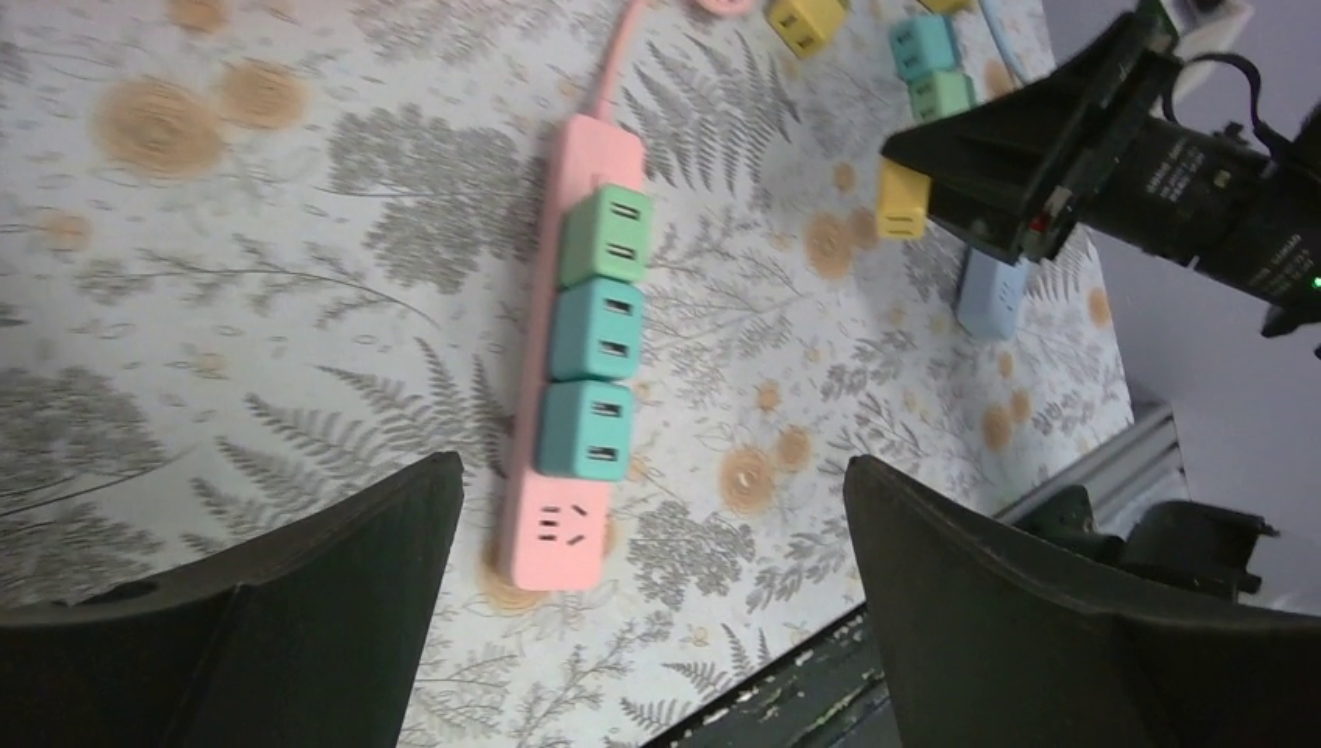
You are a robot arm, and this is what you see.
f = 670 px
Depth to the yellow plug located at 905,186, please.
That's 35.3 centimeters.
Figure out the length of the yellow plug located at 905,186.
It's about 3.7 centimeters long.
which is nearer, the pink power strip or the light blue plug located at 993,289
That would be the pink power strip.
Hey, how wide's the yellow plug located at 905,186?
2.5 centimeters, roughly.
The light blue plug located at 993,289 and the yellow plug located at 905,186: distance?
Close to 20.0 centimeters.
